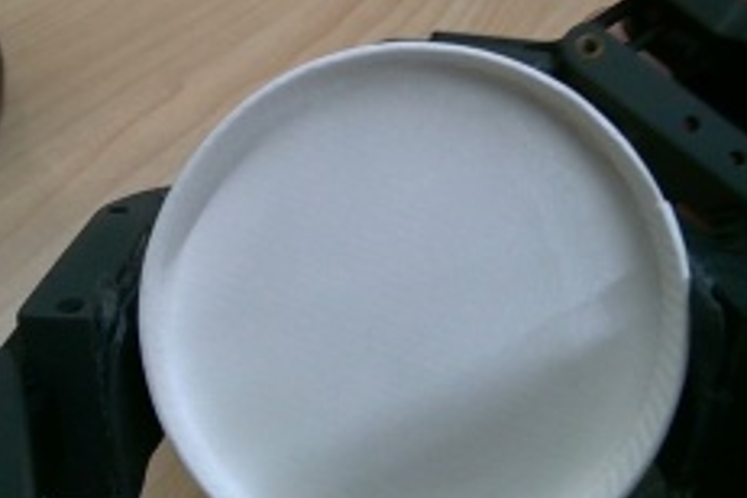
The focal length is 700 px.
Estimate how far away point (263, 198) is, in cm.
8.5
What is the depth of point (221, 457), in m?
0.081
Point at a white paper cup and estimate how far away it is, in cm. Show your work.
Pixel: (415, 282)
Endpoints: (140, 307), (683, 326)
Span in the image = √((683 - 140)² + (326 - 307)²) = 543 px
Physical span ≈ 6.2 cm
Depth = focal length × physical span / span in the image = 700 × 6.2 / 543 = 8.0 cm
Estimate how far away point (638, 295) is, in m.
0.081
